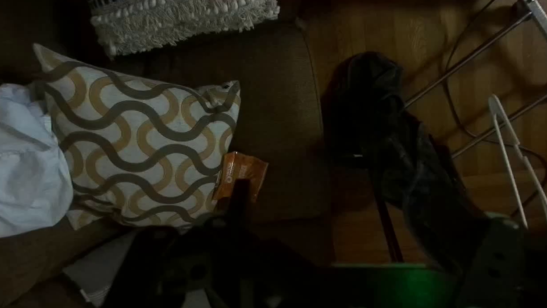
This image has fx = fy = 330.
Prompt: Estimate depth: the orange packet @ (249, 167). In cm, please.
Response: 89.2 cm.

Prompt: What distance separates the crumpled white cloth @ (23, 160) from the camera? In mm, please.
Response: 704 mm.

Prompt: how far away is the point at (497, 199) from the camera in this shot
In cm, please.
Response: 126.9 cm.

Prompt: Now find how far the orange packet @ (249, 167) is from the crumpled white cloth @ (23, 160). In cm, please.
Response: 50.5 cm.

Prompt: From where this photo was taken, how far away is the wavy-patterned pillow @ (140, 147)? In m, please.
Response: 0.767 m.

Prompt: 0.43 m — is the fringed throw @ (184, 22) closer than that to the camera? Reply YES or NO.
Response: NO.

